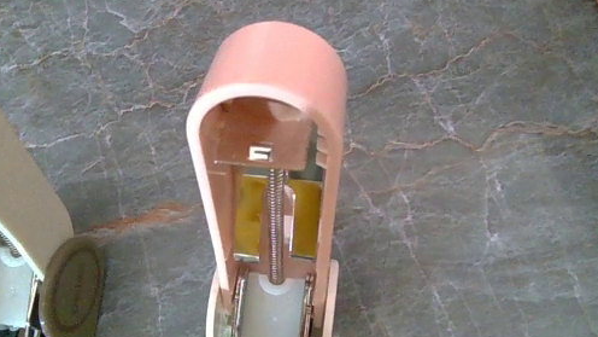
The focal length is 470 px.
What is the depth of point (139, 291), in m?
0.128
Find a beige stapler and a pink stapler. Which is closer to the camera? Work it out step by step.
Beige stapler: pixel (22, 280), depth ≈ 11.1 cm
Pink stapler: pixel (267, 120), depth ≈ 6.9 cm
Comparison: 6.9 < 11.1
Closer: pink stapler
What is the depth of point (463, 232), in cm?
12.2
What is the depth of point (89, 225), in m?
0.132
